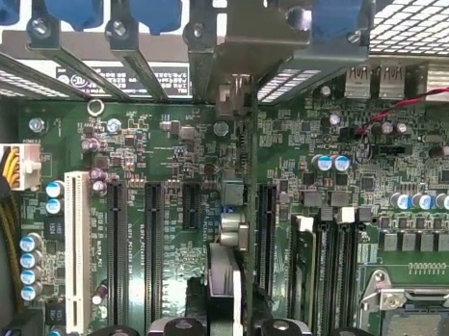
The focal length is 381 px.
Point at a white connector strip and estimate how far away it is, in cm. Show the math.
Position in the image: (74, 247)
Endpoints: (65, 252), (90, 252)
Size in the image = 90 - 65 = 25 px
True size ~ 1.3 cm
Distance from the camera = focal length * true size / size in the image = 381 * 1.3 / 25 = 19.8 cm
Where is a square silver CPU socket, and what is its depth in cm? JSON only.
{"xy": [424, 313], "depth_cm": 21.7}
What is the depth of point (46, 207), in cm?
20.2
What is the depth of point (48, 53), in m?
0.10
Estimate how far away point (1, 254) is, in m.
0.20
